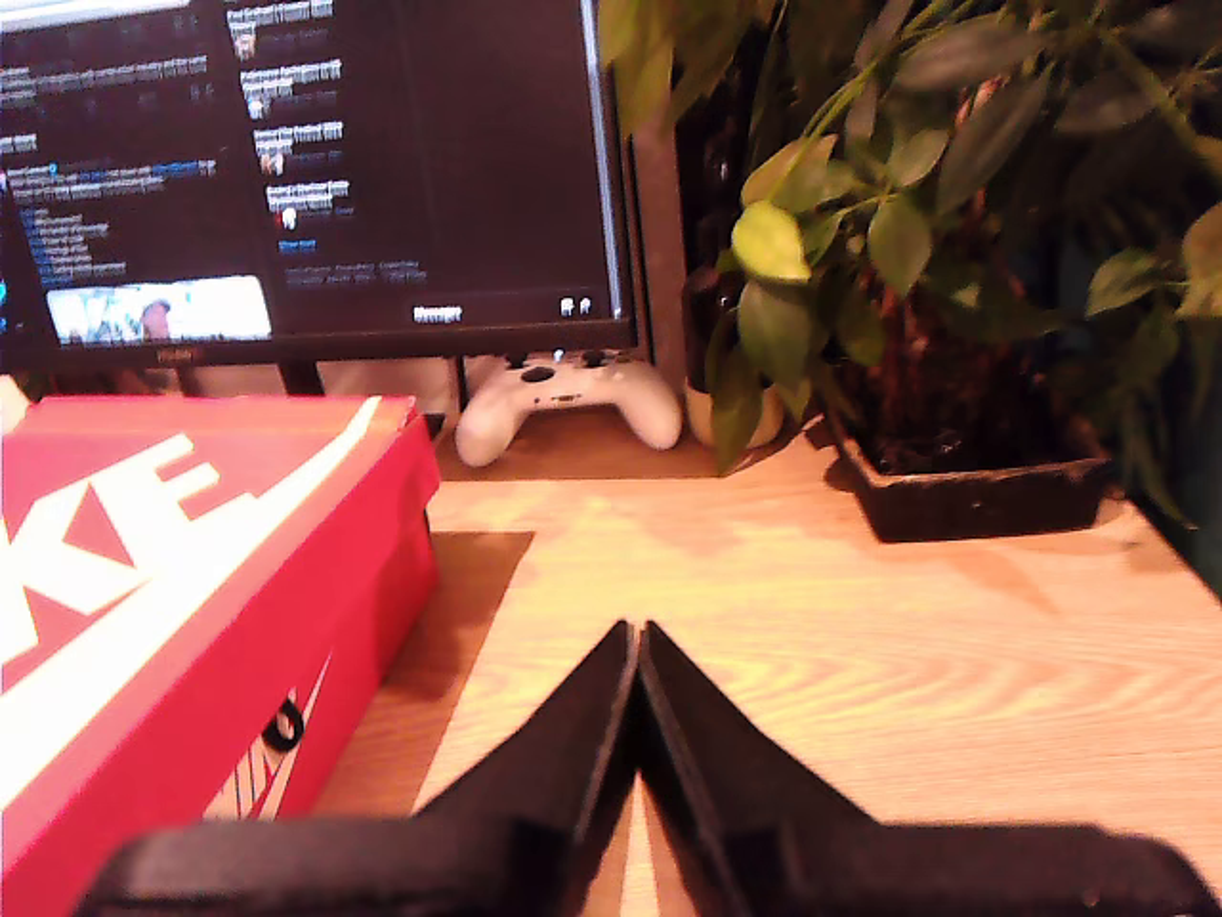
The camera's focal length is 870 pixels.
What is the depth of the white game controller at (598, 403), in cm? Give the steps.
Physical span ~ 15.0 cm
Opposite edges: (461, 416), (675, 396)
Span in pixels = sqrt((675 - 461)**2 + (416 - 396)**2) = 215 px
Depth = focal length * physical span / span in pixels = 870 * 15.0 / 215 = 60.7 cm
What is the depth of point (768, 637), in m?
0.414
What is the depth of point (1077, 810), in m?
0.314
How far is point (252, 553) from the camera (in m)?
0.326
